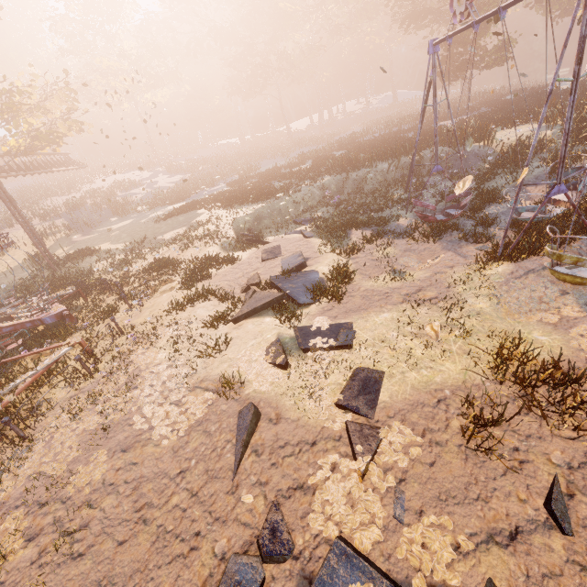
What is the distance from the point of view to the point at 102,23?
1766 inches

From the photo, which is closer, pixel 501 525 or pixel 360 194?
pixel 501 525

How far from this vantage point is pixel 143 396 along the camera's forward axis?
716 centimetres

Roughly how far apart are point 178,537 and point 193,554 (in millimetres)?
420

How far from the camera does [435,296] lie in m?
8.00

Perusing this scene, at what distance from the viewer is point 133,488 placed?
211 inches

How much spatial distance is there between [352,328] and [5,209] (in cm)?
5185

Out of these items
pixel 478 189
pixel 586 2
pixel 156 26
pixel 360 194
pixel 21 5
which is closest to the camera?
pixel 586 2

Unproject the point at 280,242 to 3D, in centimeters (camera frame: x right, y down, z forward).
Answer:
(-69, -264, 1524)

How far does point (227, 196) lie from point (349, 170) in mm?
10488

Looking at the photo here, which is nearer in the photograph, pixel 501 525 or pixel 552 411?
pixel 501 525

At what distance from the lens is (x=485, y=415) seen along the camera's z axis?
491 cm

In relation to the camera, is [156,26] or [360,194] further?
[156,26]

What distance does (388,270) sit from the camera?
10.1m

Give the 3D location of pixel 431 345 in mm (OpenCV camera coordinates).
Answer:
(3037, 1140, 6457)

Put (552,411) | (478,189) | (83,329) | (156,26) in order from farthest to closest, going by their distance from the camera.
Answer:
(156,26), (478,189), (83,329), (552,411)

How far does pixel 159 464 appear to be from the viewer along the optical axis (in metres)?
5.74

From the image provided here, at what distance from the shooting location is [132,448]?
5.98 metres

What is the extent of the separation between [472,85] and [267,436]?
261 ft

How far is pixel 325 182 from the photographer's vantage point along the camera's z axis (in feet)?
69.4

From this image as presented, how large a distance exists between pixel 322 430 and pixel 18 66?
10050 cm

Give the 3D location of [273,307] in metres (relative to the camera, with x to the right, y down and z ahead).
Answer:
(-0.64, 0.46, 9.57)

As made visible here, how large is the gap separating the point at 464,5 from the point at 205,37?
188 feet
